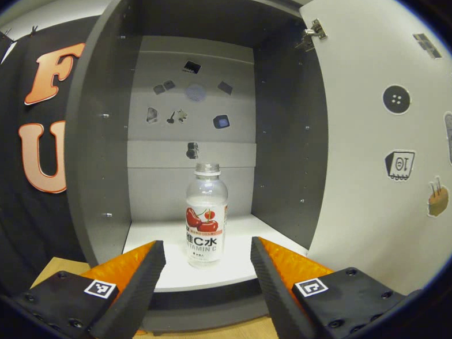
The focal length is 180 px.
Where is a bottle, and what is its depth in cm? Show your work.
Location: (206, 216)
Opposite edges: (185, 214), (226, 215)
Size in pixels = √((226 - 185)² + (215 - 214)²) = 41 px
Actual size ≈ 5.9 cm
Distance from the camera = focal length · actual size / size in pixels = 180 · 5.9 / 41 = 25.9 cm
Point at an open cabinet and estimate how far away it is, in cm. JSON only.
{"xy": [109, 140], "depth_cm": 26.9}
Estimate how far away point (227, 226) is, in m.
0.434
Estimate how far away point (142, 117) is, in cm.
43.9
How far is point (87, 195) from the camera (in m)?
0.172
